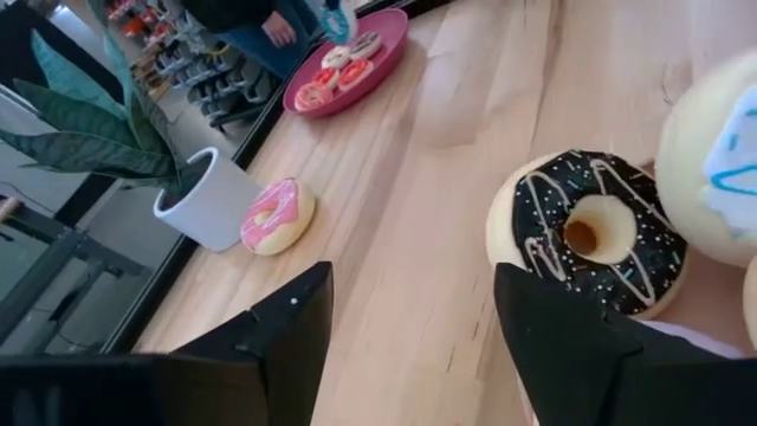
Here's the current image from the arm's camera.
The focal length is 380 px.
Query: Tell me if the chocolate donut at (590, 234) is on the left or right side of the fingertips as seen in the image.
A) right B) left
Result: A)
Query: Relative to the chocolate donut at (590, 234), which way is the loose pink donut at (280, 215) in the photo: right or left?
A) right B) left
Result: B)
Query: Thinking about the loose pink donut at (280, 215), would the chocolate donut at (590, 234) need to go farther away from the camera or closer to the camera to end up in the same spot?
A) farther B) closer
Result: A)
